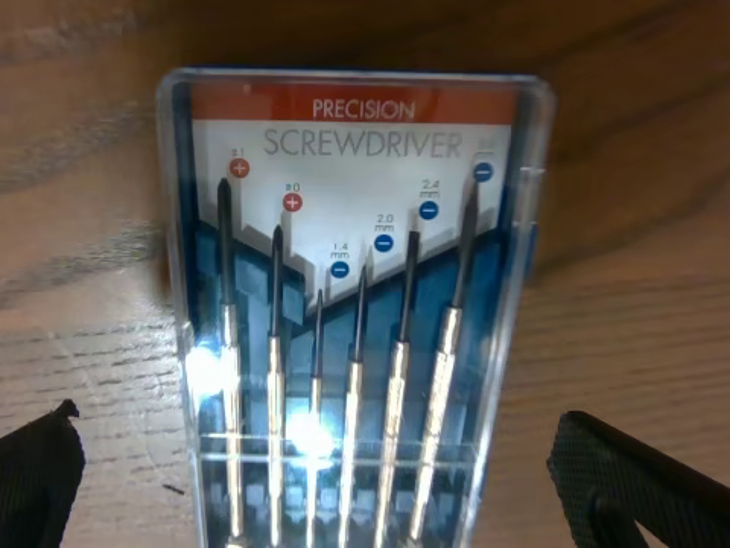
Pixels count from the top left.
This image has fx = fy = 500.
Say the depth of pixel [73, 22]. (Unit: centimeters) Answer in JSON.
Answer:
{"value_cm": 9.1}
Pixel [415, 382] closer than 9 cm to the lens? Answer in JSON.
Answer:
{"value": false}
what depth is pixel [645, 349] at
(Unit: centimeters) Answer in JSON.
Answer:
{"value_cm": 13.0}
